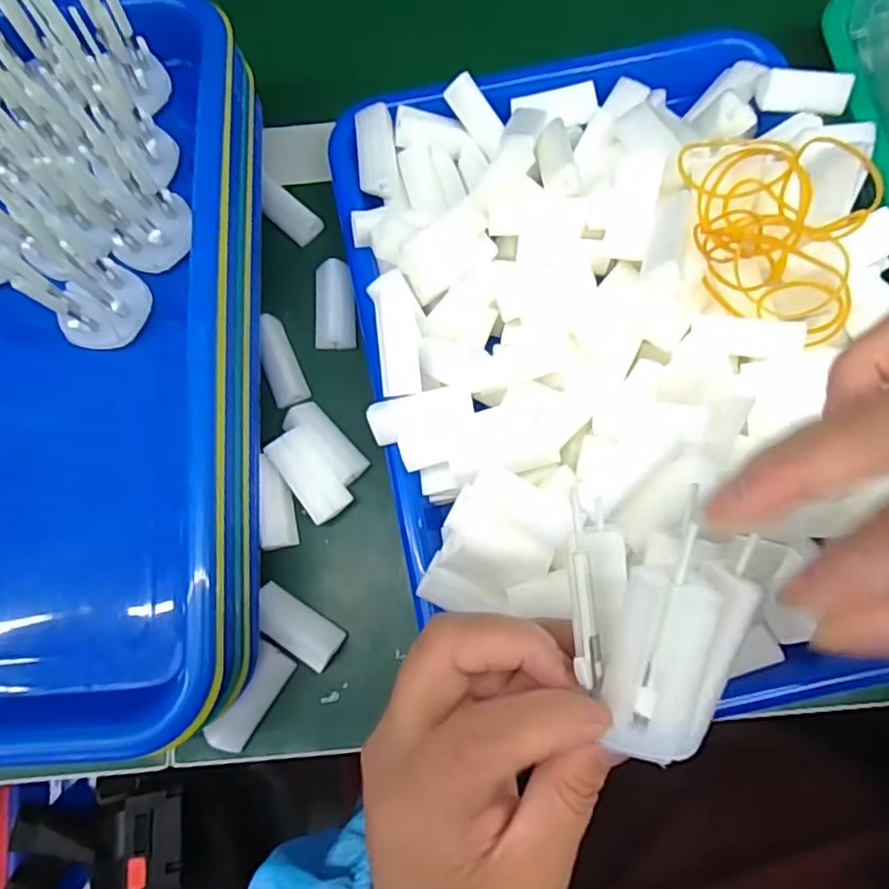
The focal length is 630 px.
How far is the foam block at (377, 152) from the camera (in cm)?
33.0
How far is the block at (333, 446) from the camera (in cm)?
31.3
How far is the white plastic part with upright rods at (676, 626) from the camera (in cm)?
17.9
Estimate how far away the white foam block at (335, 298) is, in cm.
33.3
